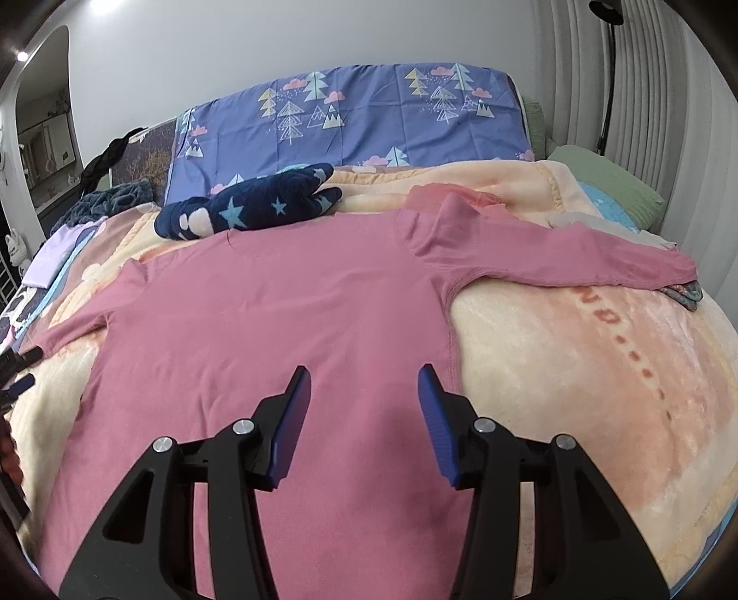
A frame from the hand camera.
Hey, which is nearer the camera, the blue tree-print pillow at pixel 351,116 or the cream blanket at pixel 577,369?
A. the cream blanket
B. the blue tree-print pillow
A.
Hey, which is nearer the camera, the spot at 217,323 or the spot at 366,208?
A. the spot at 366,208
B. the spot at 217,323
B.
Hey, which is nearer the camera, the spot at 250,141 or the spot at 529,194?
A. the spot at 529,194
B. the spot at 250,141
A.
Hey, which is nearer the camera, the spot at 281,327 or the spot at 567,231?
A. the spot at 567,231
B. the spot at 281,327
B.
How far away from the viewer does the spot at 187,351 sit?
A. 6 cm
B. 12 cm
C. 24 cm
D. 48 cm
C.
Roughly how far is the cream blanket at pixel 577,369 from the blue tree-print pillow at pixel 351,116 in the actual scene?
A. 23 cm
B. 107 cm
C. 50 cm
B.
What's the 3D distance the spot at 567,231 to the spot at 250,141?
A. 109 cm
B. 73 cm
A.
